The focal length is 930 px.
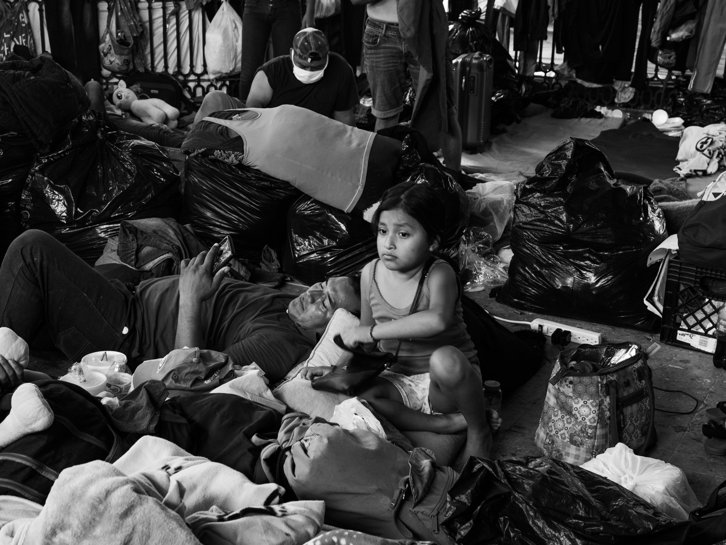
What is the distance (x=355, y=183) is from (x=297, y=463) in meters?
2.19

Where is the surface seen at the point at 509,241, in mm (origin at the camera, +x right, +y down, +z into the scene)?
(790, -166, 5050)

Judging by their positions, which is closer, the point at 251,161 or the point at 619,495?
the point at 619,495

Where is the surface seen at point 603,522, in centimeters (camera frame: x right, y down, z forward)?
(55, 57, 215)

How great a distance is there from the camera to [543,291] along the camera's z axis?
4549mm

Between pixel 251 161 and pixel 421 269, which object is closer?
pixel 421 269

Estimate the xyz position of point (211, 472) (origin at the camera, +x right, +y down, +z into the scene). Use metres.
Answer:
(-0.39, 0.51, 2.39)

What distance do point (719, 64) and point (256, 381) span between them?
27.1 ft

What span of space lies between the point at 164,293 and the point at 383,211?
3.54 feet

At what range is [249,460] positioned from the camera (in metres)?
2.61

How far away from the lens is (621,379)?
3.20 meters

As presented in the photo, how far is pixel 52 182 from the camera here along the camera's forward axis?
4774 mm

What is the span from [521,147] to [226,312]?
5.42m

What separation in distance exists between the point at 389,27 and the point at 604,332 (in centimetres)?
257

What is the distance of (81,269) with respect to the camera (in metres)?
3.66

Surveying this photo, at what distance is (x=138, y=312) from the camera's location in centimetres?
373

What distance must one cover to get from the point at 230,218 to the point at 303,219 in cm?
38

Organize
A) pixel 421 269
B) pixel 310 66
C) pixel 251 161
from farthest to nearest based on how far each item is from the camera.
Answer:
pixel 310 66 > pixel 251 161 > pixel 421 269

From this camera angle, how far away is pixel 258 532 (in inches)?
84.7

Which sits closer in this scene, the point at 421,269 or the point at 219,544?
the point at 219,544

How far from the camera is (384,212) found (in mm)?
3176

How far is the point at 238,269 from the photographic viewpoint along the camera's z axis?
4.24 metres

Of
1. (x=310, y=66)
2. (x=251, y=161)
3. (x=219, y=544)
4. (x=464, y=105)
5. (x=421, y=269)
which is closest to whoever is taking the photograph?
(x=219, y=544)
